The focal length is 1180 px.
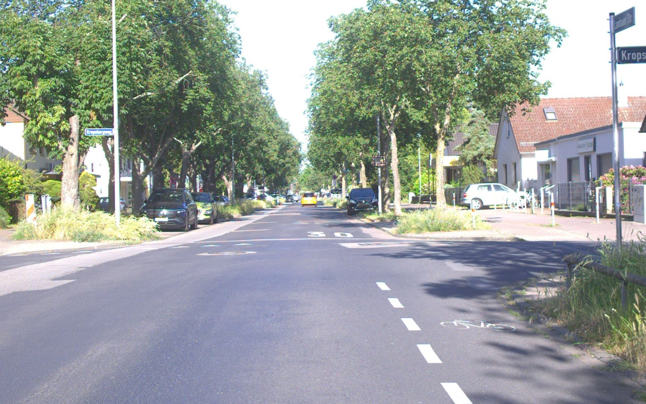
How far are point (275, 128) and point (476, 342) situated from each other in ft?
224

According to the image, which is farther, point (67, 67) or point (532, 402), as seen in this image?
point (67, 67)

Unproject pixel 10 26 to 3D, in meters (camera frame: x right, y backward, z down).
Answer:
(-9.76, -36.78, -5.43)

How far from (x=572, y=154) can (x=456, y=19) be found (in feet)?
80.5

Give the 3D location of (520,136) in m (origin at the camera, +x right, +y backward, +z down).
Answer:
(11.99, -71.57, -3.94)

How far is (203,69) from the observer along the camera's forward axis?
5038 cm

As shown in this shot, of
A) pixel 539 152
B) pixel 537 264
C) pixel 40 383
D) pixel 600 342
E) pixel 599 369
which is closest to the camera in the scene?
pixel 40 383

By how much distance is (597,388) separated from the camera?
28.8ft

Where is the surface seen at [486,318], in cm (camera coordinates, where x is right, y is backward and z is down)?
(182, -1309, 129)

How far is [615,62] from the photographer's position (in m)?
13.5

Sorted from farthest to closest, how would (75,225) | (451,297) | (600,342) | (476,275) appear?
(75,225)
(476,275)
(451,297)
(600,342)

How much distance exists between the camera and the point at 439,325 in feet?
39.9

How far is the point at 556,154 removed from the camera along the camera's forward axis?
197 feet

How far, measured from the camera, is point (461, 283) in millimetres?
16837

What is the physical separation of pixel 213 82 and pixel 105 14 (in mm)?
8227

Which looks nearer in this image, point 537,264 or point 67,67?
point 537,264

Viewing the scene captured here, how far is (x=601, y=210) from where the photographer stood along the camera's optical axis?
39986 mm

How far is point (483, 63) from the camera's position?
33.7m

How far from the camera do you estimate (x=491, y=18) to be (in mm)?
34746

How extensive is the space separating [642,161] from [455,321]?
1404 inches

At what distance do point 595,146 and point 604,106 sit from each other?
1942 cm

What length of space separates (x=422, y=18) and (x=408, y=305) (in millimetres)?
20433

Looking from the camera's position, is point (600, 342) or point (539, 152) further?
point (539, 152)
